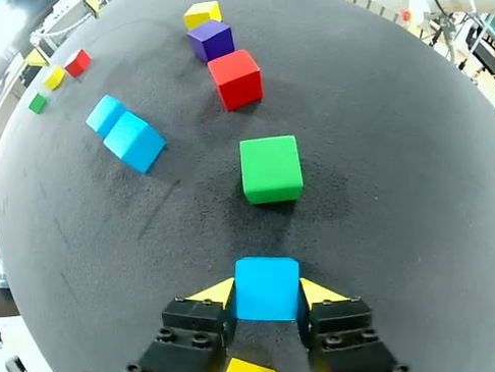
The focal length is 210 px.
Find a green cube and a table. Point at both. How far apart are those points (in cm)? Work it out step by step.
Green cube: at (271, 169), depth ≈ 10.8 cm
Table: at (419, 154), depth ≈ 13.8 cm
Gap across the image ≈ 12.2 cm
Depth gap = 13.8 - 10.8 = 3.0 cm
Distance = √(gap across the image² + depth gap²) = √(12.2² + 3.0²) = 12.6 cm
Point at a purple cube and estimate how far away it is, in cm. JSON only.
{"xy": [210, 40], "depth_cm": 13.9}
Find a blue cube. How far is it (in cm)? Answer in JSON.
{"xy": [267, 287], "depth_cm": 10.0}
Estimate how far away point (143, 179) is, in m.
0.14
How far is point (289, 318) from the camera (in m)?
0.10
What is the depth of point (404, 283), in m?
0.12
